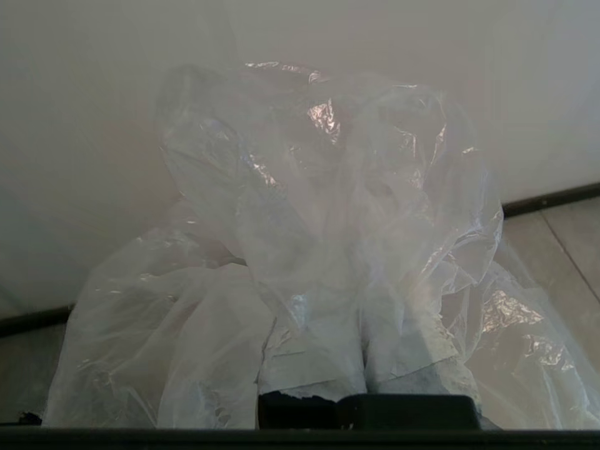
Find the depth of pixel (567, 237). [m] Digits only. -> 0.826
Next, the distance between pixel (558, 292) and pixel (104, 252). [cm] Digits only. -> 82.8
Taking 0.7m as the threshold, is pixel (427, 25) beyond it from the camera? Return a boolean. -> false
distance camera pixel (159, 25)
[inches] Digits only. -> 15.6
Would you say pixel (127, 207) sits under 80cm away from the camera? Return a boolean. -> true
